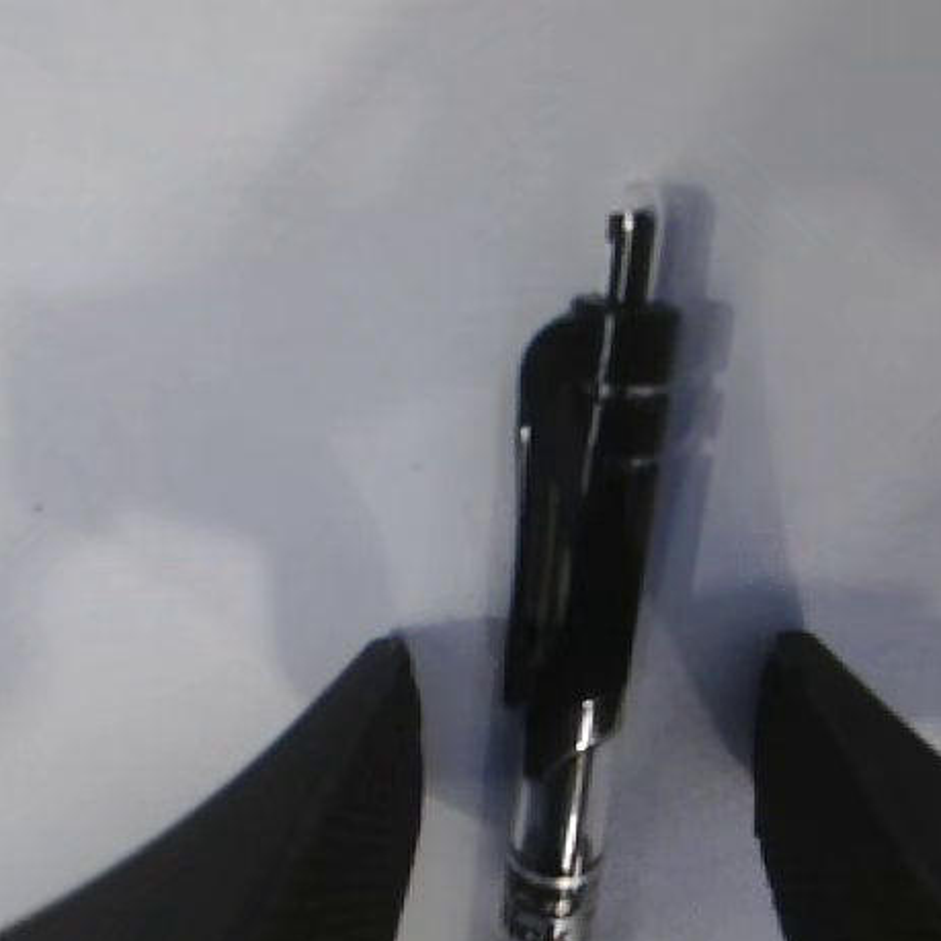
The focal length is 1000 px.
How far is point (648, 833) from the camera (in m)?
0.125
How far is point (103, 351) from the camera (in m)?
0.110
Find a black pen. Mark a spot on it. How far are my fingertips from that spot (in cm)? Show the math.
Where the fingertips would meet: at (582, 664), depth: about 12.1 cm
Black pen: at (595, 370), depth: about 10.0 cm
Ahead = object depth - fingertip depth = 10.0 - 12.1 = -2.1 cm
Right of the fingertips: about 0.1 cm
Down from the fingertips: about -3.4 cm
Straight-line distance = sqrt(ahead^2 + right^2 + down^2) = sqrt((-2.1)^2 + 0.1^2 + (-3.4)^2) = 4.0 cm
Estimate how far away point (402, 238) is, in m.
0.106
